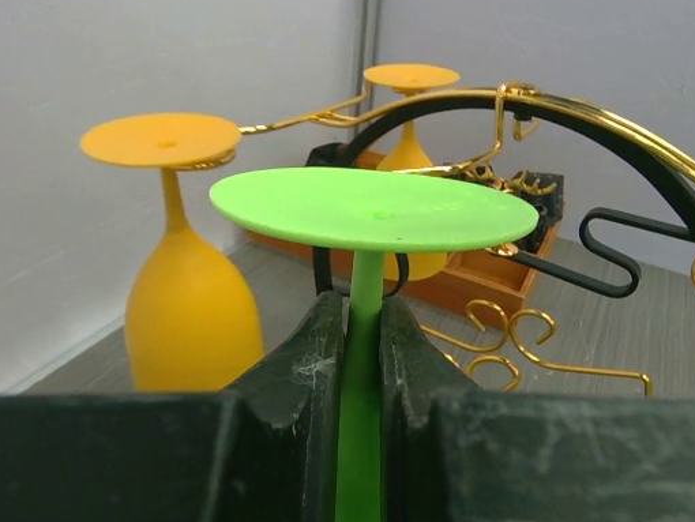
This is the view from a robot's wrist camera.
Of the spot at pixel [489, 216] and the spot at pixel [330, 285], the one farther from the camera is the spot at pixel [330, 285].
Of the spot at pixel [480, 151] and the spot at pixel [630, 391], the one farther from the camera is the spot at pixel [480, 151].
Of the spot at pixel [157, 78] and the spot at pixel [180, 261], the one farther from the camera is the spot at pixel [157, 78].
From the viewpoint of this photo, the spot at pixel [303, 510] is 6.7 centimetres away.
